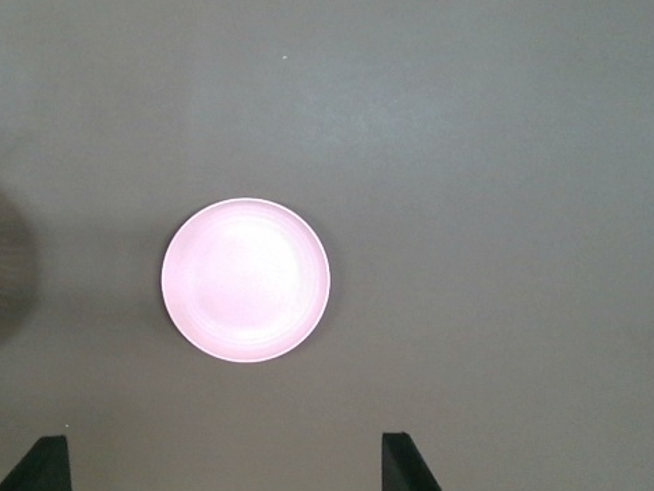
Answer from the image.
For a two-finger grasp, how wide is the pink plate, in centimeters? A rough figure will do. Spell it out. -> twenty centimetres
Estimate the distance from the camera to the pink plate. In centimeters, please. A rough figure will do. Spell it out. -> sixty-four centimetres
